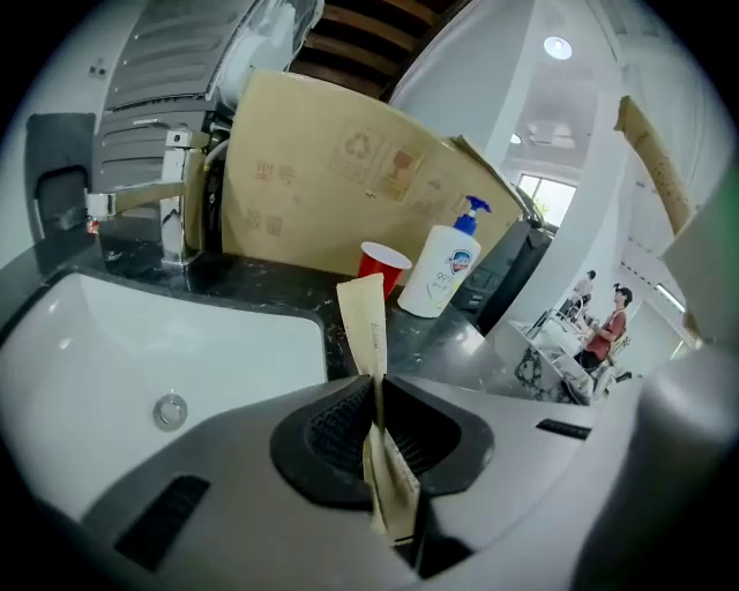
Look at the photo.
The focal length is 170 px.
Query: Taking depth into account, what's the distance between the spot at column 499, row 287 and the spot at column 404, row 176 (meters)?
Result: Around 1.156 m, point to point.
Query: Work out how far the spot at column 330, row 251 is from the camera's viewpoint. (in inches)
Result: Maybe 10.8 in.
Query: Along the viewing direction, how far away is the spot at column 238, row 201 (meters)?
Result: About 0.200 m from the camera.
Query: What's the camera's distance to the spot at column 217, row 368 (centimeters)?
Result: It's 11.8 cm away.
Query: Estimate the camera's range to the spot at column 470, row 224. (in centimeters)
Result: About 21.9 cm.
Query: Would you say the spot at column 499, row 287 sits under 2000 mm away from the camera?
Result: Yep.
